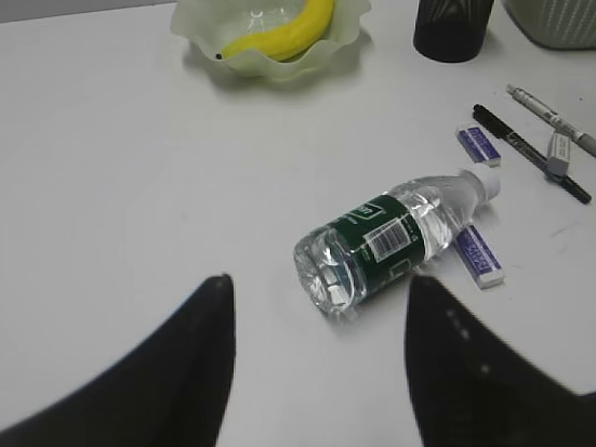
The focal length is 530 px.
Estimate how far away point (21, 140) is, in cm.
51.2
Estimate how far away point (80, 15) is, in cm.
66.5
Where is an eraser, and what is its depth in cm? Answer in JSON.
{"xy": [472, 136], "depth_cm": 49.7}
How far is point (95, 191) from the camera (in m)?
0.467
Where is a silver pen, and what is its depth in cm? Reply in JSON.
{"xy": [582, 139], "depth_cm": 50.0}
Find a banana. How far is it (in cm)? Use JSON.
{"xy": [289, 39], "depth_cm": 57.5}
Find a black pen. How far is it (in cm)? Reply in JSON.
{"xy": [488, 120], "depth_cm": 51.9}
